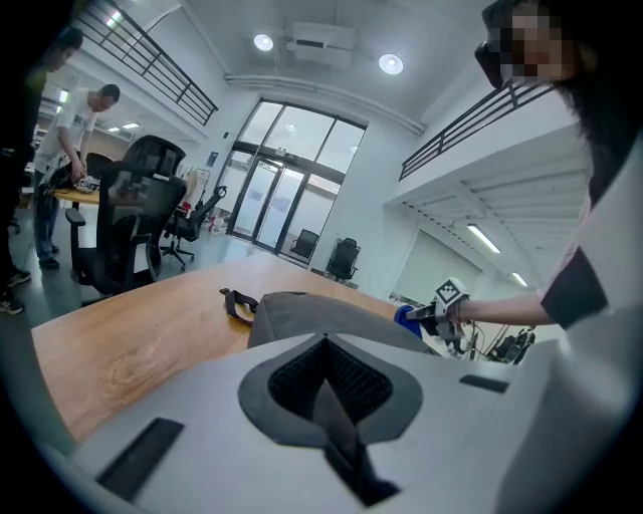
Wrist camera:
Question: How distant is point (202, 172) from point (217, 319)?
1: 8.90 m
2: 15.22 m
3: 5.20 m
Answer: 3: 5.20 m

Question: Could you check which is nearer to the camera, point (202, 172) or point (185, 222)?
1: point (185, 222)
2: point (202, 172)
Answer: 1: point (185, 222)

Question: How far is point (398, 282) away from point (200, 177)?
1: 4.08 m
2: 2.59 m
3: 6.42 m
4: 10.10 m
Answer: 3: 6.42 m

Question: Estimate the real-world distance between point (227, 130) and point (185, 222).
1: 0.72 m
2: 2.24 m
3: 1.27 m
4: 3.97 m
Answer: 4: 3.97 m

